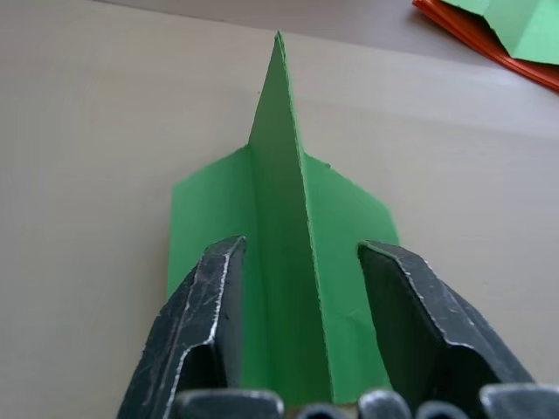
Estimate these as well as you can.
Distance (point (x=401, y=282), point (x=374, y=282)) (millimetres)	14
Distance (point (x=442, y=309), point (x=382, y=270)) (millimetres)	18
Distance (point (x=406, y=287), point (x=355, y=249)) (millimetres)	54
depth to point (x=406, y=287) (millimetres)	68
